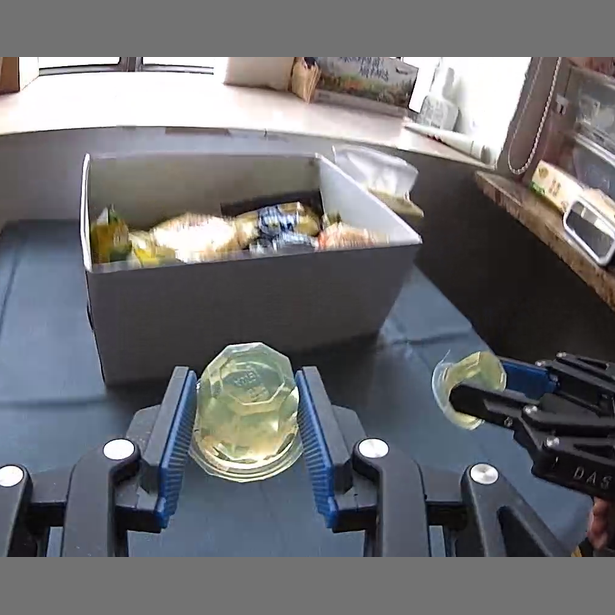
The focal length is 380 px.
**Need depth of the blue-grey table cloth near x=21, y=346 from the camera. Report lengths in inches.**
10.4

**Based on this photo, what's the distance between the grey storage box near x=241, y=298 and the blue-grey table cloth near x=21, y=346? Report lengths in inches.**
8.3

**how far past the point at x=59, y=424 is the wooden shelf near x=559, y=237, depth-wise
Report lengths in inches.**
12.8

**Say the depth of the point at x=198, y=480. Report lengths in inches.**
9.4

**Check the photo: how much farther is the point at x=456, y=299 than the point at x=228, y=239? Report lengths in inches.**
25.8

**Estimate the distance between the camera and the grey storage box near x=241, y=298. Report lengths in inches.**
10.8

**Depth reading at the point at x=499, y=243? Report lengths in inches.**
36.1

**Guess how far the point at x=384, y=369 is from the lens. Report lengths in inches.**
14.7

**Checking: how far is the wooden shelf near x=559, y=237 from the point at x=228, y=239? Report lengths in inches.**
22.6

